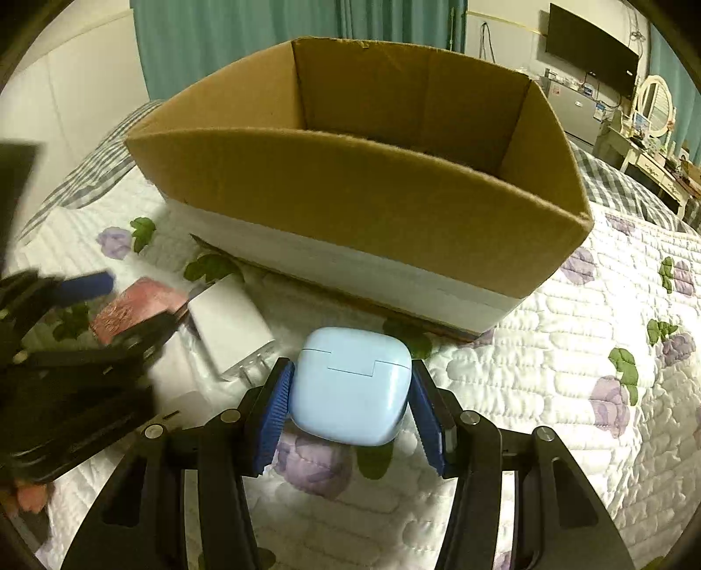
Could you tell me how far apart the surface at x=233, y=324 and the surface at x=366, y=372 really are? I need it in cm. Around 8.3 centimeters.
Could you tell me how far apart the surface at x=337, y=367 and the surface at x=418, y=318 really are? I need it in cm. Around 5.9 centimeters.
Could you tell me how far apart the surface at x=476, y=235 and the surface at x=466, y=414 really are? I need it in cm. Around 5.7 centimeters.
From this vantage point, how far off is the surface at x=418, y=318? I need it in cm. Around 14.1 centimeters.
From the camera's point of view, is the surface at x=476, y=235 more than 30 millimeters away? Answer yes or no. Yes.
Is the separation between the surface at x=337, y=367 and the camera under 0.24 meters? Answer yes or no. Yes.
